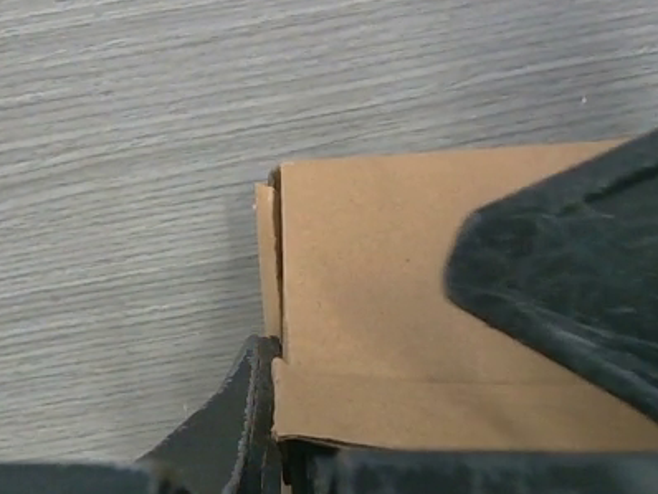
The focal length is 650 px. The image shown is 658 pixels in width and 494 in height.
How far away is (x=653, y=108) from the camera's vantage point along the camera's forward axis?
20.4cm

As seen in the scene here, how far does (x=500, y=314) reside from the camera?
8.1 cm

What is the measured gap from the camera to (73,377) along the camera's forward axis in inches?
6.96

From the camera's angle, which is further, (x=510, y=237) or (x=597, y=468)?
(x=510, y=237)

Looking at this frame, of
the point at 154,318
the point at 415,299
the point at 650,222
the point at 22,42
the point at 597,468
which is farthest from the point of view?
the point at 22,42

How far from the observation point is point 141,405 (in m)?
0.17

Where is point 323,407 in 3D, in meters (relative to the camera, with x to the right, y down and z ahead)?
(-0.001, 0.025, 0.102)

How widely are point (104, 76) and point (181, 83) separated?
2.4 centimetres

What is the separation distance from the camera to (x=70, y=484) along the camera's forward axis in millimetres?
32

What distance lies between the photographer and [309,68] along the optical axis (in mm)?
206

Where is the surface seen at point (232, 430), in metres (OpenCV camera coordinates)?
(-0.014, 0.026, 0.091)

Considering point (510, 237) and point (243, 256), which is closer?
point (510, 237)

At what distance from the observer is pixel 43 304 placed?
0.18 metres

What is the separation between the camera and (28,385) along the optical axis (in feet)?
0.58

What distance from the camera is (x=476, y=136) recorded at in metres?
0.20

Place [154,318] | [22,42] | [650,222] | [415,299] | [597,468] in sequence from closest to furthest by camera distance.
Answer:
[597,468]
[650,222]
[415,299]
[154,318]
[22,42]

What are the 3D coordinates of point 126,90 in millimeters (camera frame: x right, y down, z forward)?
(-64, -49, 203)

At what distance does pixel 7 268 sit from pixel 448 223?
127 mm

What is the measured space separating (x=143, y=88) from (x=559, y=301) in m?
0.16

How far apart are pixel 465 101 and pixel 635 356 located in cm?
14.4

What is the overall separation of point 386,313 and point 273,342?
2.7cm

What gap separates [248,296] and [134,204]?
4.5 cm

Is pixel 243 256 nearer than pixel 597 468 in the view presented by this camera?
No
